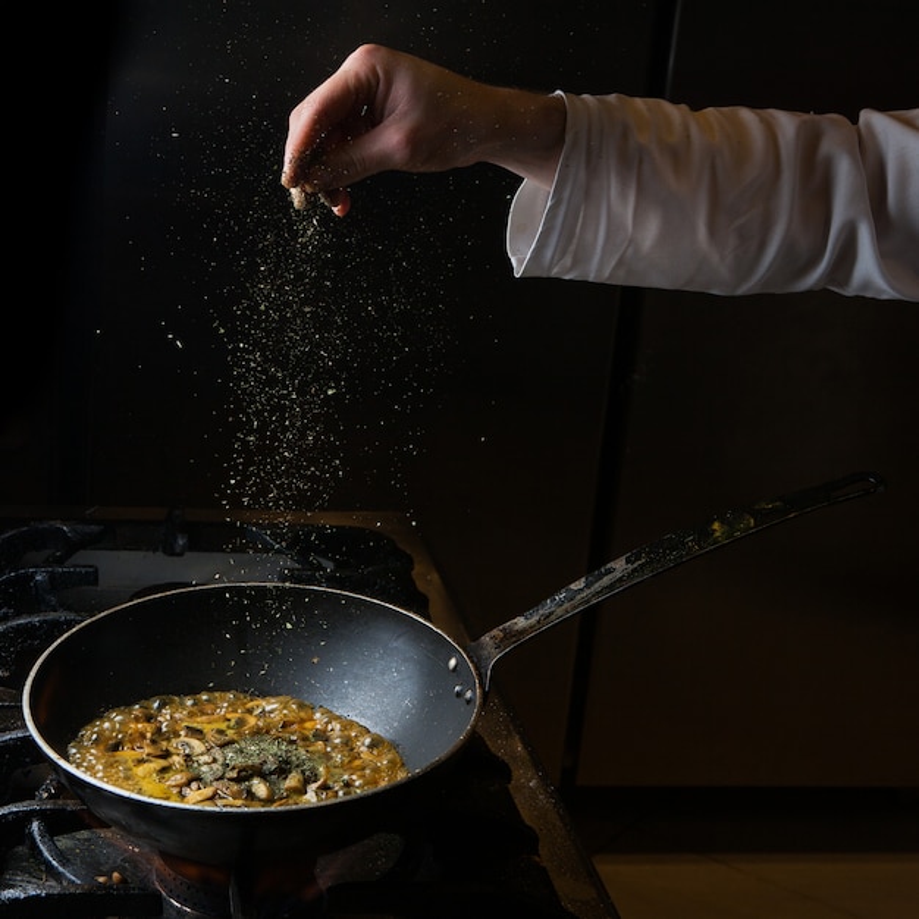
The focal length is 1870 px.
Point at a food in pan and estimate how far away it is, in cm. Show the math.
Pixel: (235, 750)
Edge pixels: (71, 745), (402, 762)
Apparent size = sqrt((402 - 71)**2 + (762 - 745)**2) = 331 px
Actual size ~ 19.3 cm
Distance = focal length * actual size / apparent size = 1870 * 19.3 / 331 = 109.0 cm
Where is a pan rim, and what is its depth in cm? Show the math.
Pixel: (242, 811)
Edge pixels: (22, 714), (480, 696)
Apparent size = sqrt((480 - 22)**2 + (714 - 696)**2) = 458 px
Actual size ~ 23.3 cm
Distance = focal length * actual size / apparent size = 1870 * 23.3 / 458 = 95.1 cm
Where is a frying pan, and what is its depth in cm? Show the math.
Pixel: (317, 673)
Edge pixels: (47, 755), (881, 485)
Apparent size = sqrt((881 - 47)**2 + (755 - 485)**2) = 877 px
Actual size ~ 53.2 cm
Distance = focal length * actual size / apparent size = 1870 * 53.2 / 877 = 113.4 cm
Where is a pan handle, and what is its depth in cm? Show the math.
Pixel: (661, 561)
Edge pixels: (467, 649), (875, 473)
Apparent size = sqrt((875 - 467)**2 + (649 - 473)**2) = 444 px
Actual size ~ 25.2 cm
Distance = focal length * actual size / apparent size = 1870 * 25.2 / 444 = 106.1 cm
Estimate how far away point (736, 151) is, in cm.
126.8
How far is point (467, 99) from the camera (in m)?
1.176
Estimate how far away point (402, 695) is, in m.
1.152
